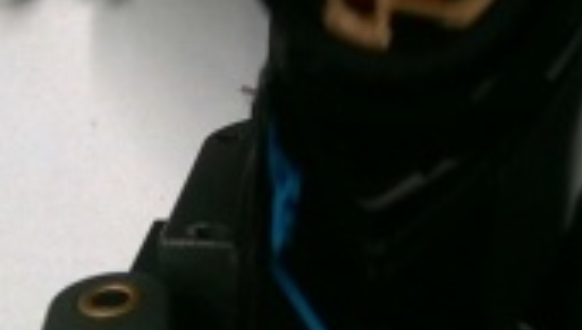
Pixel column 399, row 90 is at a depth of 6.4 cm.
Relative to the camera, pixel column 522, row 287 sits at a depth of 7.3 cm.
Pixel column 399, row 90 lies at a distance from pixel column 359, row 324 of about 2.3 cm.
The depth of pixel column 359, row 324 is 7.2 cm.
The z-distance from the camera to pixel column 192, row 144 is 17.4 cm.
